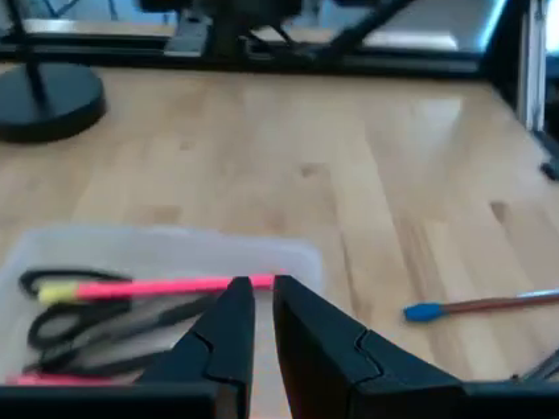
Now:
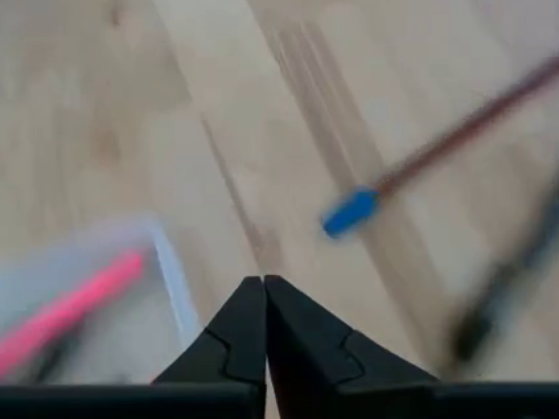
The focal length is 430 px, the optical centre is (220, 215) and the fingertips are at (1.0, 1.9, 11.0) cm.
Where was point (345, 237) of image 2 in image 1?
[415, 327]
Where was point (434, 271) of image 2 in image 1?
[467, 365]
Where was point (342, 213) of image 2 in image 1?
[418, 311]
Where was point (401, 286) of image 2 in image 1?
[445, 365]
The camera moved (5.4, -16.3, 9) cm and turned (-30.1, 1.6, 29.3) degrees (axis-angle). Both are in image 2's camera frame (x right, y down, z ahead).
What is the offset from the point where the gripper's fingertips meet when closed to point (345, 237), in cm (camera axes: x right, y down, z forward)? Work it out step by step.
Match in image 1: (415, 327)
Lens distortion: small
Corrected for the turn = (415, 327) rotated by (30.1, -1.6, -29.3) degrees = (384, -9)
Shift in y = -9 - 237 = -246 px
Pixels from centre = -9 - 215 = -224 px
Depth = (focal length × move down - pixels from centre × move ahead) / shift = (430 × (-16.3) - (-224) × 9) / (-246) = (-7009 - (-2016)) / (-246) = -4993 / (-246) = 20.3 cm
Right of the camera = (x - centre x) × depth / focal length = (345 - 220) × 20.3 / 430 = 5.9 cm
Down from the camera = (y - centre y) × depth / focal length = (237 - 215) × 20.3 / 430 = 1.0 cm
Offset = (right, down, depth) - fingertips = (5.9, 1.0, 20.3) - (1.0, 1.9, 11.0) = (4.9, -0.9, 9.3) cm
Between the fingers? no
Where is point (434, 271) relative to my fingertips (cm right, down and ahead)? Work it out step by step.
Match in image 1: (467, 365)
Lens distortion: small
Corrected for the turn = (467, 365) rotated by (30.1, -1.6, -29.3) degrees = (444, 2)
Shift in y = 2 - 271 = -269 px
Pixels from centre = 2 - 215 = -213 px
Depth = (focal length × move down - pixels from centre × move ahead) / shift = (430 × (-16.3) - (-213) × 9) / (-269) = (-7009 - (-1917)) / (-269) = -5092 / (-269) = 18.9 cm
Right of the camera = (x - centre x) × depth / focal length = (434 - 220) × 18.9 / 430 = 9.4 cm
Down from the camera = (y - centre y) × depth / focal length = (271 - 215) × 18.9 / 430 = 2.5 cm
Offset = (right, down, depth) - fingertips = (9.4, 2.5, 18.9) - (1.0, 1.9, 11.0) = (8.4, 0.6, 7.9) cm
Between the fingers? no
